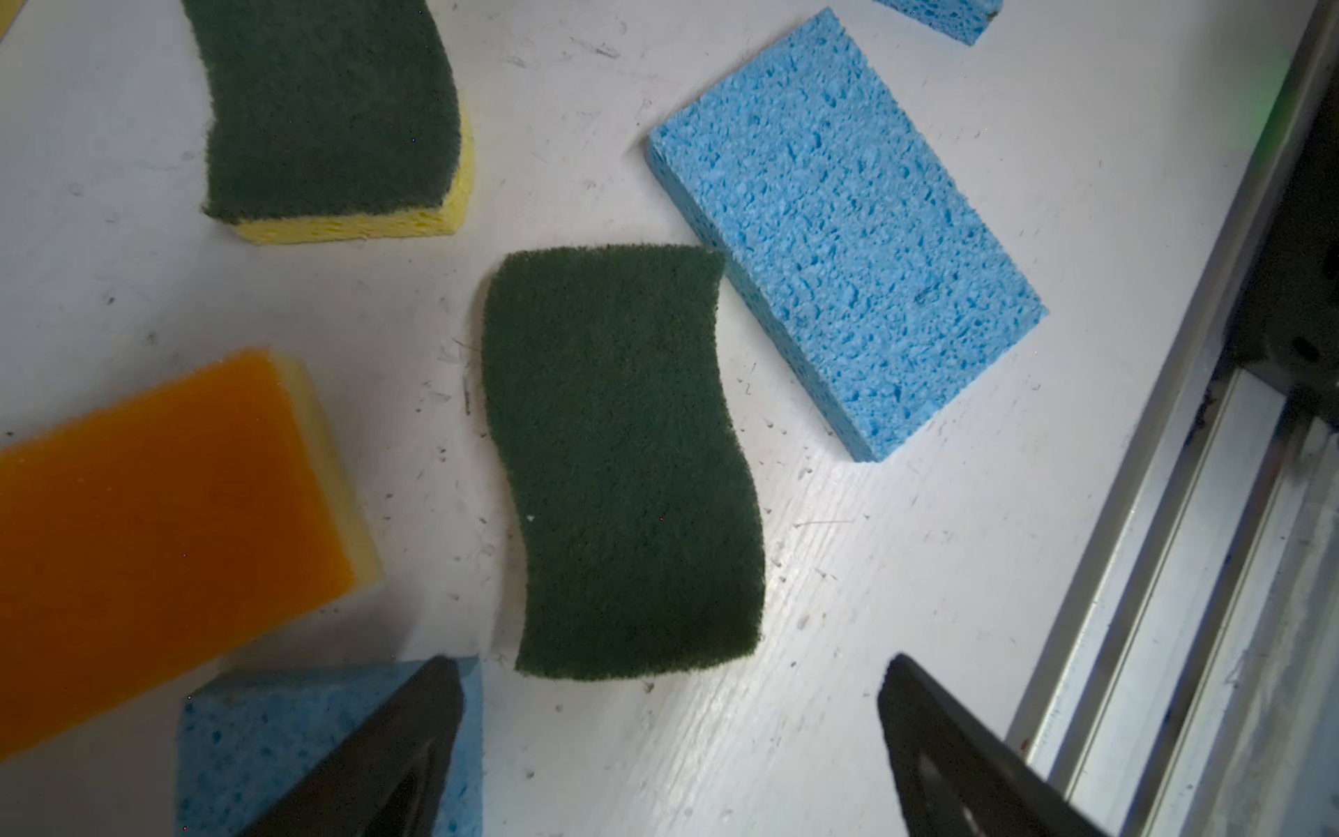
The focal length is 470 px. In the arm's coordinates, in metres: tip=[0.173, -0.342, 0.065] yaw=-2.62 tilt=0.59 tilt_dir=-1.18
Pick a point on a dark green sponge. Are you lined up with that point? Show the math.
Dark green sponge: at (625, 463)
Going straight down, the gripper lands at: (652, 625)
Error right in the picture ≈ -0.007 m
Error up in the picture ≈ 0.041 m
Picture right, in the arm's axes = (cos(yaw), sin(yaw)) = (cos(-2.62), sin(-2.62)) = (-0.867, -0.498)
Picture up, in the arm's axes = (-sin(yaw), cos(yaw)) = (0.498, -0.867)
Move = error right · picture right + error up · picture up = -0.007 · (-0.867, -0.498) + 0.041 · (0.498, -0.867) = (0.026, -0.032) m
New position = tip + move = (0.173, -0.342) + (0.026, -0.032) = (0.199, -0.374) m
Length of the move = √(0.026² + (-0.032)²) = 0.041 m
Lined up (within 0.02 m)? 0.041 ≥ 0.02, so no
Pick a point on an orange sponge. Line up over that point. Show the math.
Orange sponge: at (183, 530)
Going straight down, the gripper lands at: (652, 625)
Error right in the picture ≈ -0.123 m
Error up in the picture ≈ 0.025 m
Picture right, in the arm's axes = (cos(yaw), sin(yaw)) = (cos(-2.62), sin(-2.62)) = (-0.867, -0.498)
Picture up, in the arm's axes = (-sin(yaw), cos(yaw)) = (0.498, -0.867)
Move = error right · picture right + error up · picture up = -0.123 · (-0.867, -0.498) + 0.025 · (0.498, -0.867) = (0.119, 0.040) m
New position = tip + move = (0.173, -0.342) + (0.119, 0.040) = (0.292, -0.302) m
Length of the move = √(0.119² + 0.040²) = 0.126 m
Lined up before moving (within 0.02 m)? 0.126 ≥ 0.02, so no
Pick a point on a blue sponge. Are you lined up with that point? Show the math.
Blue sponge: at (886, 291)
Going straight down, the gripper lands at: (652, 625)
Error right in the picture ≈ 0.075 m
Error up in the picture ≈ 0.091 m
Picture right, in the arm's axes = (cos(yaw), sin(yaw)) = (cos(-2.62), sin(-2.62)) = (-0.867, -0.498)
Picture up, in the arm's axes = (-sin(yaw), cos(yaw)) = (0.498, -0.867)
Move = error right · picture right + error up · picture up = 0.075 · (-0.867, -0.498) + 0.091 · (0.498, -0.867) = (-0.020, -0.116) m
New position = tip + move = (0.173, -0.342) + (-0.020, -0.116) = (0.153, -0.458) m
Length of the move = √((-0.020)² + (-0.116)²) = 0.118 m
Lined up (within 0.02 m)? 0.118 ≥ 0.02, so no
